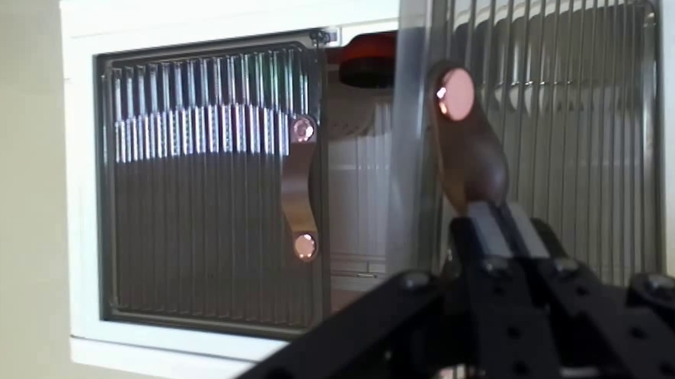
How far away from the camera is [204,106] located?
41.0cm

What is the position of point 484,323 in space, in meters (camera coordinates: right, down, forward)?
(0.026, 0.024, 0.099)

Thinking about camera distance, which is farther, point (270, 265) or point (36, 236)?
point (36, 236)

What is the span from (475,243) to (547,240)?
1.9 cm

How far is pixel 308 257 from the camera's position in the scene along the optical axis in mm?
368

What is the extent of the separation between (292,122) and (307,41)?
0.175 ft

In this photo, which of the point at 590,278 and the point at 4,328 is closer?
the point at 590,278

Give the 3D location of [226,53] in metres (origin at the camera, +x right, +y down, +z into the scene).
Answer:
(-0.075, -0.093, 0.390)

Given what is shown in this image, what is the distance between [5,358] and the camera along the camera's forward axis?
3.934 feet

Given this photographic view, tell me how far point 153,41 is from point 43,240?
0.83 meters

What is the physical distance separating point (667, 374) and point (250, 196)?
33.4 centimetres

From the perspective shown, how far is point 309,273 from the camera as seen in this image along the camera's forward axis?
371 millimetres

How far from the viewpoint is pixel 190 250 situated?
43.2cm

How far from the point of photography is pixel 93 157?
0.47 m

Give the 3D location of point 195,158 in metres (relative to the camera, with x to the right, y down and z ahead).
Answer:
(-0.103, -0.023, 0.422)

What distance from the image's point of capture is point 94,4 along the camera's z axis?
0.45 meters

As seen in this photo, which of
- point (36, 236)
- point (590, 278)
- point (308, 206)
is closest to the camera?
point (590, 278)

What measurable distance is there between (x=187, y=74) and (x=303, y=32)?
0.11m

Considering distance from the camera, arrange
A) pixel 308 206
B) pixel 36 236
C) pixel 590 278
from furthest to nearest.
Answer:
pixel 36 236 → pixel 308 206 → pixel 590 278

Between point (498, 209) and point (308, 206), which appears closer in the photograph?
point (498, 209)

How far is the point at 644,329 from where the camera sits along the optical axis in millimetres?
95

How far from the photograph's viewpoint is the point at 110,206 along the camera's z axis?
1.537 ft

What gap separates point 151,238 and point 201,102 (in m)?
0.12
